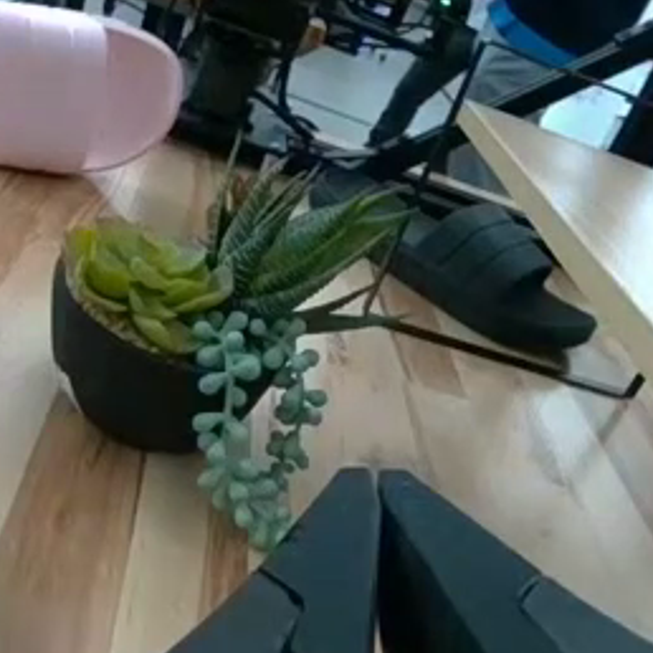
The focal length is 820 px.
How broad is the small succulent near (143, 282)? Just about 5.4 cm.
If I'm looking through this camera, how far away is the small succulent near (143, 282)? The depth is 30.8 cm.
How far does the small succulent near (143, 282) sit from the pink slide near (36, 84)? approx 25.8 cm
